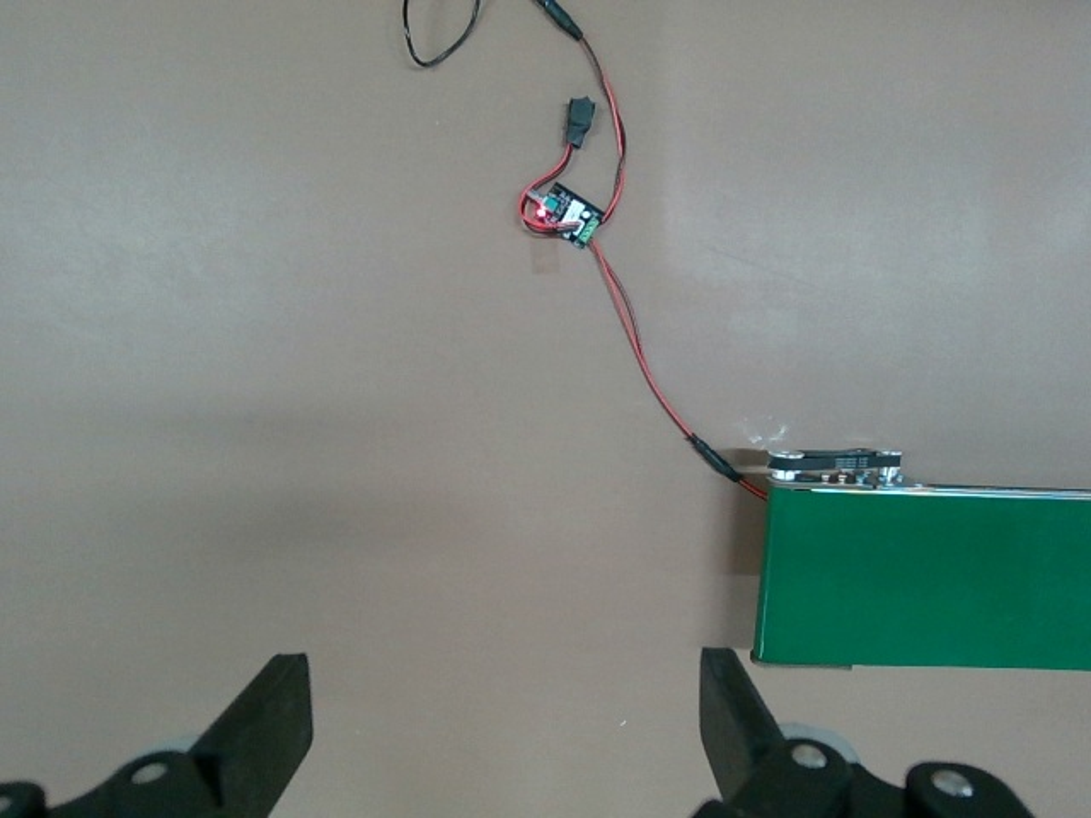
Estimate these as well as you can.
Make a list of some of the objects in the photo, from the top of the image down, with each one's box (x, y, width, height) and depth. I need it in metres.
1. small circuit board: [540, 184, 63, 65]; 0.548 m
2. green box: [753, 481, 338, 189]; 0.535 m

